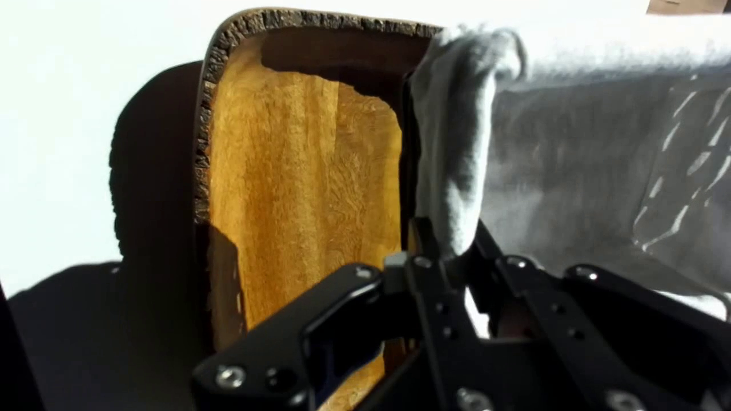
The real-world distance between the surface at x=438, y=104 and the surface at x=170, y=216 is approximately 11.9 inches.
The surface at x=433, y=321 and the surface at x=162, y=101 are 12.2 inches apart.
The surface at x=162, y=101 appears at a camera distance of 12.8 inches.
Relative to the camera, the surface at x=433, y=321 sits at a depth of 3.7 inches.
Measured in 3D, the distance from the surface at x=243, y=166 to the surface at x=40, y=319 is 8.6 inches.
